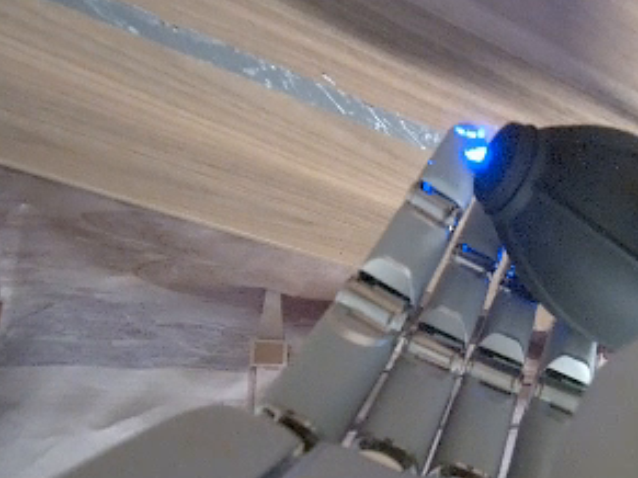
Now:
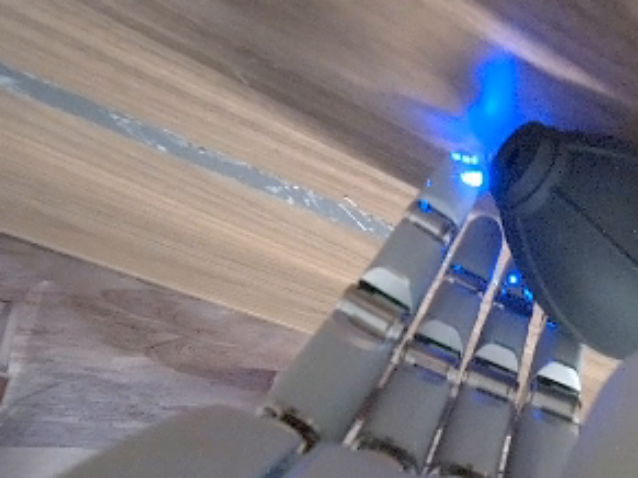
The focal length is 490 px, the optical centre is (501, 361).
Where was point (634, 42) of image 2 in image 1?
out of view
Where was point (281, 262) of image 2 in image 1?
[263, 163]
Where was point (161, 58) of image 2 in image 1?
out of view
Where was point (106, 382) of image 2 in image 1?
[99, 302]
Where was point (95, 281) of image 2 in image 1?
[74, 203]
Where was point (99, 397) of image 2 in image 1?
[95, 317]
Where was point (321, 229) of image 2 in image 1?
[300, 117]
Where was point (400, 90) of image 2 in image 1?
out of view
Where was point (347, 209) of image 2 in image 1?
[326, 89]
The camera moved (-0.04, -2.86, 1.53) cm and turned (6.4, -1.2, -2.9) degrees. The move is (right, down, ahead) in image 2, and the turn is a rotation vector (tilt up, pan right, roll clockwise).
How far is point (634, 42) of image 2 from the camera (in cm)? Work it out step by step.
Same point in image 1: out of view, so can't triangulate
Estimated depth ≈ 11.5 cm
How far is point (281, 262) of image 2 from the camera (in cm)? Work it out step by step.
Same point in image 1: (263, 163)
Lens distortion: small, but non-square pixels can throw off triangulation
Estimated depth ≈ 29.6 cm
